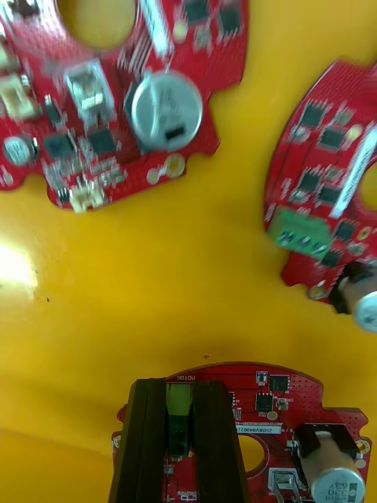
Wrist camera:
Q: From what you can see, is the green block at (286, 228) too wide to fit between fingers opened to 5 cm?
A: Nope.
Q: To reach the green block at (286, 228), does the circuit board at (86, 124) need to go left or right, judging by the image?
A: Right.
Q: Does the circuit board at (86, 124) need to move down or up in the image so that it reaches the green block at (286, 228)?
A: Down.
